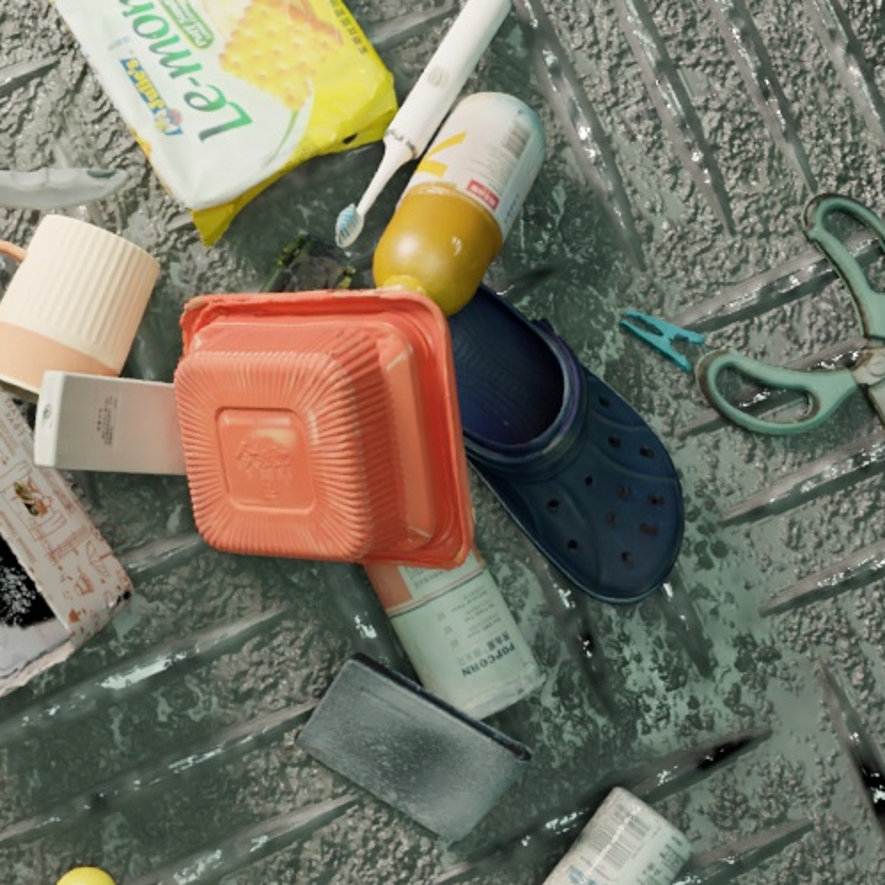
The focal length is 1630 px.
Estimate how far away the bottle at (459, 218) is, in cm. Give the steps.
Edge pixels: (514, 96), (410, 291)
Real span across the view: about 13.4 cm
Span in pixels = sqrt((514 - 410)^2 + (291 - 96)^2) = 221 px
Distance from the camera = focal length * real span / span in pixels = 1630 * 13.4 / 221 = 98.8 cm
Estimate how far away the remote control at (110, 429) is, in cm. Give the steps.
Edge pixels: (34, 424), (181, 431)
Real span across the view: about 8.7 cm
Span in pixels = sqrt((181 - 34)^2 + (431 - 424)^2) = 147 px
Distance from the camera = focal length * real span / span in pixels = 1630 * 8.7 / 147 = 96.5 cm
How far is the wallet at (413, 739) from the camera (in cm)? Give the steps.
Edge pixels: (325, 690), (497, 801)
Real span across the view: about 12.1 cm
Span in pixels = sqrt((497 - 325)^2 + (801 - 690)^2) = 205 px
Distance from the camera = focal length * real span / span in pixels = 1630 * 12.1 / 205 = 96.2 cm
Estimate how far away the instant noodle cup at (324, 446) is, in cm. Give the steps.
Edge pixels: (180, 430), (462, 430)
Real span across the view: about 16.0 cm
Span in pixels = 462 - 180 = 282 px
Distance from the camera = focal length * real span / span in pixels = 1630 * 16.0 / 282 = 92.5 cm
